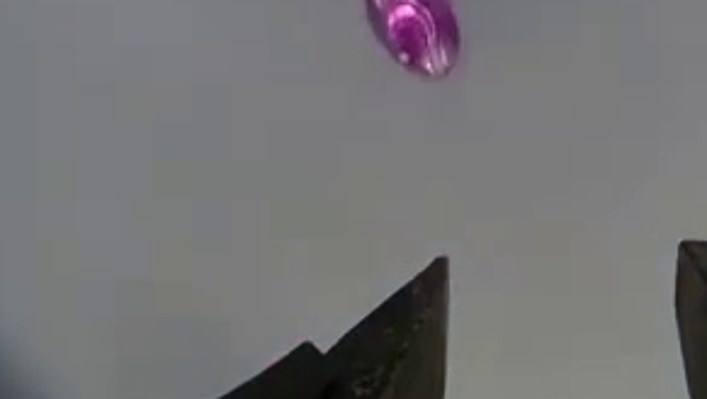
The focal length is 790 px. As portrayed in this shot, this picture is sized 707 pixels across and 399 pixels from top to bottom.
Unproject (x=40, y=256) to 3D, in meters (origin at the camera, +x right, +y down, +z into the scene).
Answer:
(-0.067, 0.012, 0.183)

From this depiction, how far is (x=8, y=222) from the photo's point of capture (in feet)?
0.59

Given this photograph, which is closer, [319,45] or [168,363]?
[319,45]

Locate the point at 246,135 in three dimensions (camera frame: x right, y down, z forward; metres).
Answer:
(-0.020, -0.013, 0.160)

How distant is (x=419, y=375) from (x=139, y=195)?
10.6 centimetres

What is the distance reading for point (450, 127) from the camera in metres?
0.15

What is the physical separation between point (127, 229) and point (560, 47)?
99 millimetres

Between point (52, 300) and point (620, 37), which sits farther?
point (52, 300)

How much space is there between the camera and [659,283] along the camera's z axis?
169 millimetres

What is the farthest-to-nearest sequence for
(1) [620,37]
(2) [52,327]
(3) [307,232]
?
(2) [52,327], (3) [307,232], (1) [620,37]

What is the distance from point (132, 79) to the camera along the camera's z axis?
0.16m

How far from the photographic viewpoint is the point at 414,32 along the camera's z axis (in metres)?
0.14

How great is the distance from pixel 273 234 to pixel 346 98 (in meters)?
0.04

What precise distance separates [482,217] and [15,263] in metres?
0.10

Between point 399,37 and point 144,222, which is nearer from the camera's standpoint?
point 399,37

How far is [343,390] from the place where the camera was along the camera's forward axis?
66mm

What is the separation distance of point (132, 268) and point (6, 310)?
3.3 centimetres

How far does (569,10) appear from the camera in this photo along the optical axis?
0.14 meters

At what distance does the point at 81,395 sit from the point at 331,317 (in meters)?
0.07

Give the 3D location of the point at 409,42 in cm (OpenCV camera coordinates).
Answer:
(1.0, -2.8, 14.0)

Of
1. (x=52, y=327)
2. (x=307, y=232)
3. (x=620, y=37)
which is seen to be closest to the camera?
(x=620, y=37)

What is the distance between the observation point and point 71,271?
0.604ft

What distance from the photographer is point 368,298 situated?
0.18 m
